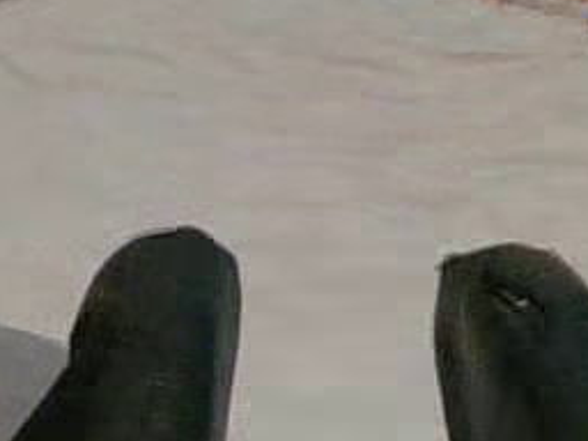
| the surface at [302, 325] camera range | 54.7 cm |
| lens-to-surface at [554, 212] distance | 63.9 cm |
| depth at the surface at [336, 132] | 74.9 cm |
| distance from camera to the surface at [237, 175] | 69.8 cm |
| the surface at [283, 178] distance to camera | 69.2 cm |
